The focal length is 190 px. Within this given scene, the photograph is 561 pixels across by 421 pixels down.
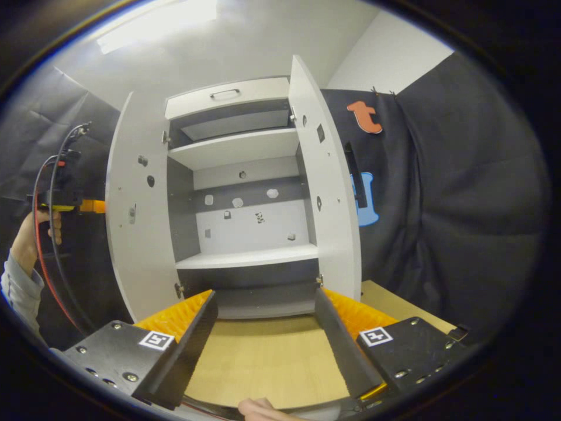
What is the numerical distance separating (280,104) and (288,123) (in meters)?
0.168

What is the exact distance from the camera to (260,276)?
2.833 ft

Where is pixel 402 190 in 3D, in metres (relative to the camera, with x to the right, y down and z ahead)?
(0.702, -0.134, 0.907)

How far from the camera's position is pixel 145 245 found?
0.396m

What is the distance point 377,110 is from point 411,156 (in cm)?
41.7

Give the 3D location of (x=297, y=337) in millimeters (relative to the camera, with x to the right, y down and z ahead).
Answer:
(68, 481, 495)

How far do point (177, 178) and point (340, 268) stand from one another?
67.2cm

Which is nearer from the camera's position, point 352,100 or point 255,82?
point 255,82

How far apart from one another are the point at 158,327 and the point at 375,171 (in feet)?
3.602

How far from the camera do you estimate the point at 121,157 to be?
0.314 meters

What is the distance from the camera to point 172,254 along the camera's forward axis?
52.5 centimetres

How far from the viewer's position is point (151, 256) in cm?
41.0

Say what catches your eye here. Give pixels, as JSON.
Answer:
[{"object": "grey sleeve", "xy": [20, 289]}, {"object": "pale wooden floor", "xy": [263, 362]}]

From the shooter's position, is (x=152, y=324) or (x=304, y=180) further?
(x=304, y=180)

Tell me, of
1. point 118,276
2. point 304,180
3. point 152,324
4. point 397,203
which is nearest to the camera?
point 152,324

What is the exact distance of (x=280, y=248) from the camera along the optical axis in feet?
2.541

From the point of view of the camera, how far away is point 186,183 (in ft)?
2.407

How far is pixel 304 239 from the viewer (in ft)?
2.774
